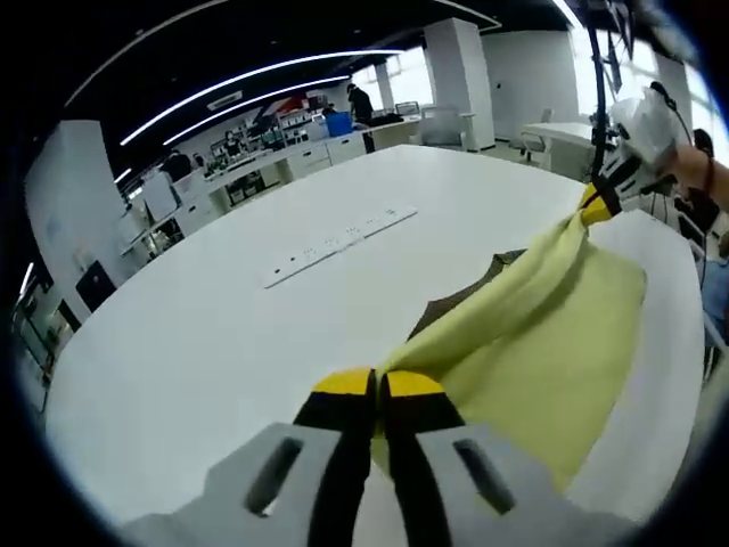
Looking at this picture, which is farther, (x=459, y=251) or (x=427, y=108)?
(x=427, y=108)

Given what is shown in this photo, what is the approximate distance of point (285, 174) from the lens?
7.323ft

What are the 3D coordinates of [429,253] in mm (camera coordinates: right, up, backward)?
(73, 21, -320)

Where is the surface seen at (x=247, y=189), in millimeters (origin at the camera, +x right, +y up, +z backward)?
(-2447, 1511, -3949)

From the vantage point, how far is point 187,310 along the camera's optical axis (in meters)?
0.326

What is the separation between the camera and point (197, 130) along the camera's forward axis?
4.096m

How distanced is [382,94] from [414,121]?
3824mm

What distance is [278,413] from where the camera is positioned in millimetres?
175

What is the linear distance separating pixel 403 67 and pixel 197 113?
511.8cm

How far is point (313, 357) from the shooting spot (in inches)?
8.74

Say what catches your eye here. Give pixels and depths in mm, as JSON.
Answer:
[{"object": "white table", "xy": [228, 331], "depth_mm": 271}, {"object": "yellow garment", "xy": [535, 342], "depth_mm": 150}]

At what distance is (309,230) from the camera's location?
451 mm

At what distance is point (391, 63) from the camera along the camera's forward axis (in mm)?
4261

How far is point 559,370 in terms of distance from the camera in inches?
5.04

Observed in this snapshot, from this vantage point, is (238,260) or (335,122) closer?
(238,260)

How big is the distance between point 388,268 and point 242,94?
6711mm

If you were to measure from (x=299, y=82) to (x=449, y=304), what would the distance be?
22.983 ft

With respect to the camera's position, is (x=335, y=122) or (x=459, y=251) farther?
(x=335, y=122)
